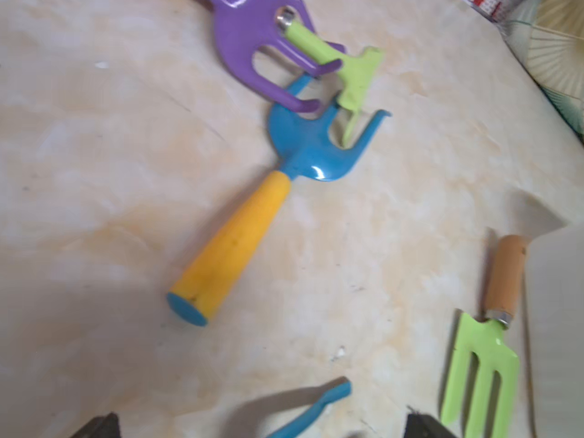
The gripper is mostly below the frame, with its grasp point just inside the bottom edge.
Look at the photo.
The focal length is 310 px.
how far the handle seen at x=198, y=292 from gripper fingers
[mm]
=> Estimated at 71 mm.
